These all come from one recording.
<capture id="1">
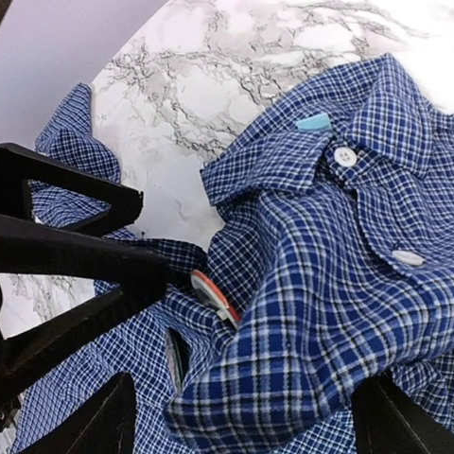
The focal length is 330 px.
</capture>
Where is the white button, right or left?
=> right
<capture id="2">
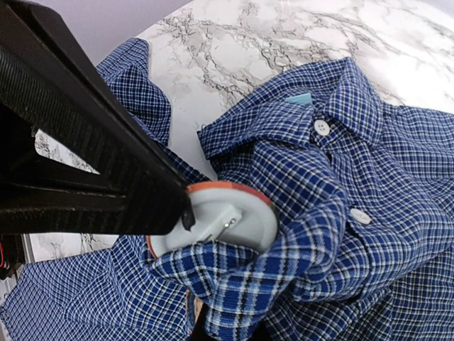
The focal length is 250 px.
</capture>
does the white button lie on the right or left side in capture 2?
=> right
